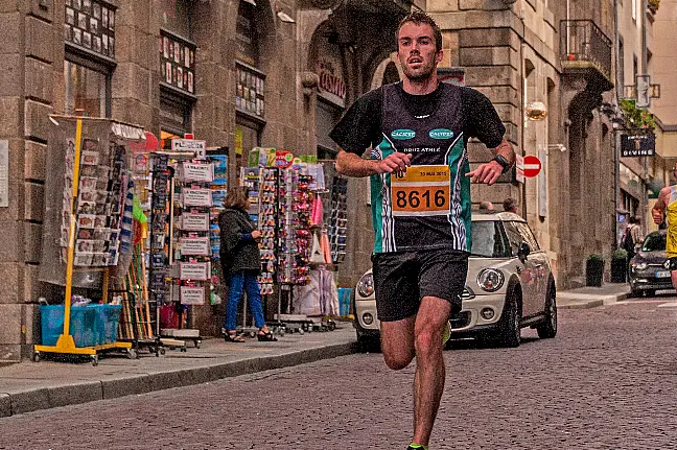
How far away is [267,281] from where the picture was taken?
19.0m

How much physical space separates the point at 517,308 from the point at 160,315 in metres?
3.92

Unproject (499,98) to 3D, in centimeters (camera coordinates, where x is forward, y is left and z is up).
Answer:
(3271, -330, 259)

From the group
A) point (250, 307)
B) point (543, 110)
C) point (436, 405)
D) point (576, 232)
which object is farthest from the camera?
point (576, 232)

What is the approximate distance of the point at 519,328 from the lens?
17785mm

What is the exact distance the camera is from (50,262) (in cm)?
1469

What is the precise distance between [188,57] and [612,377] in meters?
8.06

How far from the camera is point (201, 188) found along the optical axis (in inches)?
647

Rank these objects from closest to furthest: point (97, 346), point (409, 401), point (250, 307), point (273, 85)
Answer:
point (409, 401), point (97, 346), point (250, 307), point (273, 85)

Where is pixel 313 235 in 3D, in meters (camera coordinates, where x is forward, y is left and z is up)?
(19.99, 0.31, -0.13)

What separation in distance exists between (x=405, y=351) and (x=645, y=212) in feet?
158

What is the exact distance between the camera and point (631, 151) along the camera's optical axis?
45.9 m

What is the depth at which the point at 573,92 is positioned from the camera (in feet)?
129

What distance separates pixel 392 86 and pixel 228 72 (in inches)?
491

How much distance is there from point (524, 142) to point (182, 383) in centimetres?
2241

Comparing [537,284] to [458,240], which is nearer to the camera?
[458,240]

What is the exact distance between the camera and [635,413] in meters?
10.00

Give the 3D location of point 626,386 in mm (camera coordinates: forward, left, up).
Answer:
(11985, -2165, -1219)

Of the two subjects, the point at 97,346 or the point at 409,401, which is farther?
the point at 97,346

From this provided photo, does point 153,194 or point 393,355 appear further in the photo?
point 153,194

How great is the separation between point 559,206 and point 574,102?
2851 millimetres

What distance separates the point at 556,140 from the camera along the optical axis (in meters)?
38.6

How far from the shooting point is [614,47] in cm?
4681
